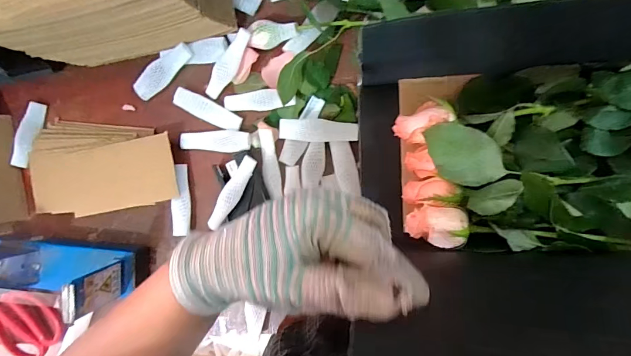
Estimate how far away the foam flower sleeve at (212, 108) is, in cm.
44.5
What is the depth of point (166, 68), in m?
0.43
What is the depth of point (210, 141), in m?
0.44
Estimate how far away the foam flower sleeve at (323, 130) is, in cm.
42.2
